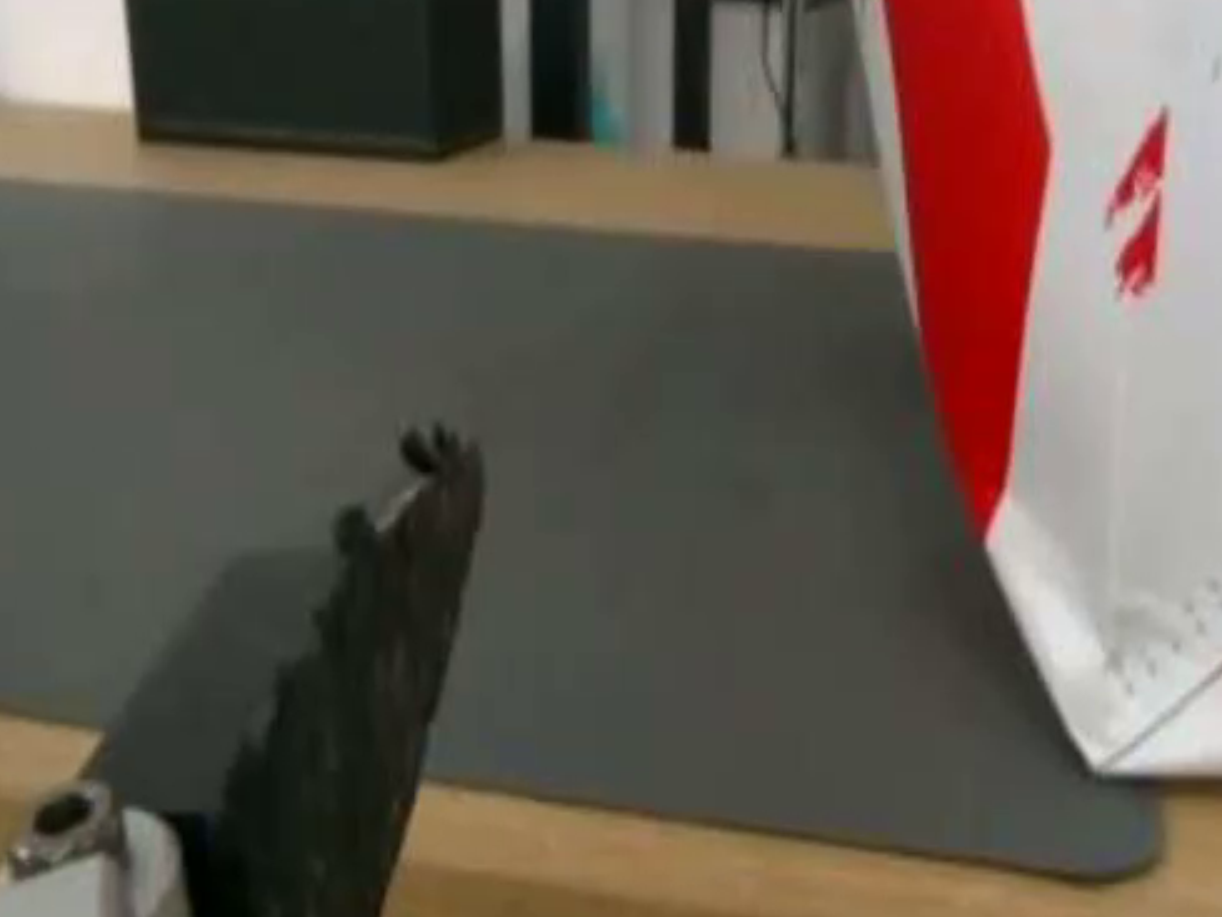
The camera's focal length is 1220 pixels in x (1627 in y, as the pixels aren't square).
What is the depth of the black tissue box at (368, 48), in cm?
74.8
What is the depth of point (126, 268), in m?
0.510
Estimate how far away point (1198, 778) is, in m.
0.233
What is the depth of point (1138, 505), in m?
0.219
